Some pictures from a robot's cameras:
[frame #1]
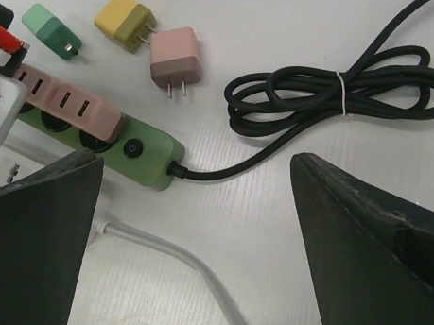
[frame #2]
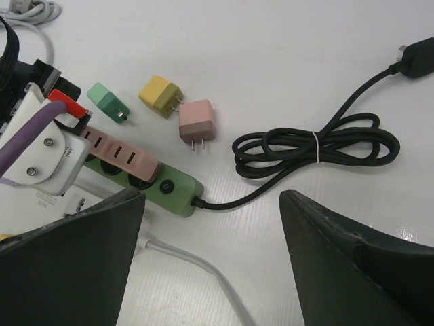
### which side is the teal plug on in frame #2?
left

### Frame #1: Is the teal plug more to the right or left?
left

